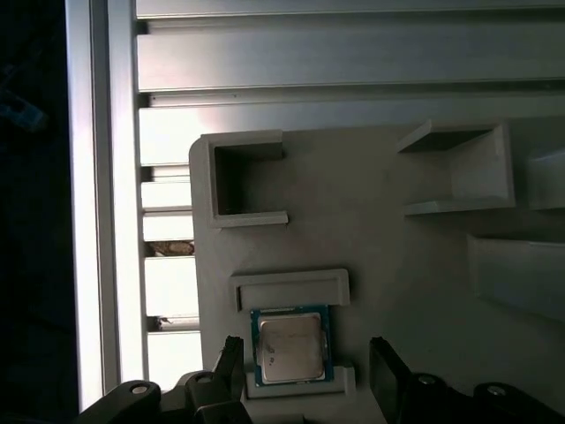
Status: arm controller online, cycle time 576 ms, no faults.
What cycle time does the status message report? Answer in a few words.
576 ms
Is the point at [531, 94] less than 9 centimetres away from where the picture was taken? Reply YES or NO.
NO
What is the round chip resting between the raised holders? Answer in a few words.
The chip is square, not round
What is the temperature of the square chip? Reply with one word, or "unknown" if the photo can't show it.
Unknown
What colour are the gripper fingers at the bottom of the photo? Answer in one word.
Black
What distance separates the point at [56, 20] from the camera (centimeters)?
101.4
